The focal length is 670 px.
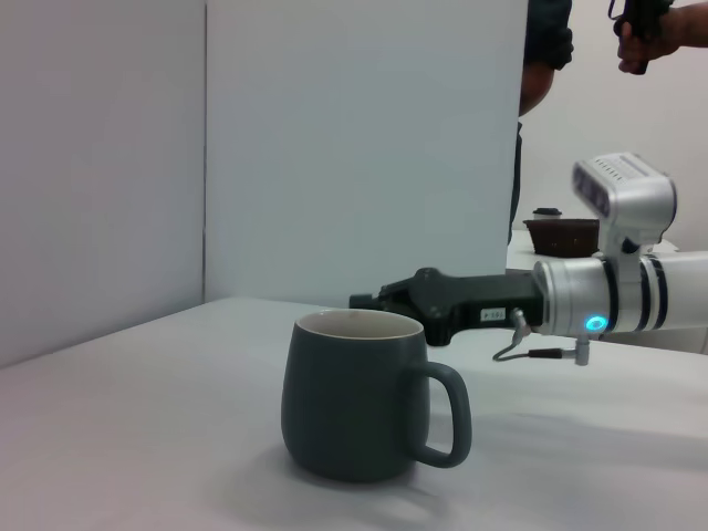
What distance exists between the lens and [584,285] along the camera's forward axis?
464 millimetres

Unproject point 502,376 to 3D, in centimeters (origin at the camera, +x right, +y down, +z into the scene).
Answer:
(14.4, 10.0, 62.4)

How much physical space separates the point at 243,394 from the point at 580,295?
0.881ft

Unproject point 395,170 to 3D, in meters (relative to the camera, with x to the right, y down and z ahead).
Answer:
(0.059, -0.119, 0.817)

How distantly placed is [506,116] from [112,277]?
1.540 feet

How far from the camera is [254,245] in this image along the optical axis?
2.910 ft

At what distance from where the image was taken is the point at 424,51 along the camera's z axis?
30.48 inches

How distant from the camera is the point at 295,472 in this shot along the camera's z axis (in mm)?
411

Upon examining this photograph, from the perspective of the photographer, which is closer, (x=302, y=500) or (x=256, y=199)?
(x=302, y=500)

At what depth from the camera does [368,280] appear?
85.9cm

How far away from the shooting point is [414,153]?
80.5 centimetres

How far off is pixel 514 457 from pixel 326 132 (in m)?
0.497

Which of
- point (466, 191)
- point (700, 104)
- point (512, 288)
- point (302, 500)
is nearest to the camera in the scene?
point (302, 500)

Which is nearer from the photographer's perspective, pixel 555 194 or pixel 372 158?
pixel 372 158

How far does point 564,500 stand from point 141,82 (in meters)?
0.586

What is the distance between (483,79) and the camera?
2.507 feet

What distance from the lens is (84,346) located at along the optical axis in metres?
0.661

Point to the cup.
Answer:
[355,398]
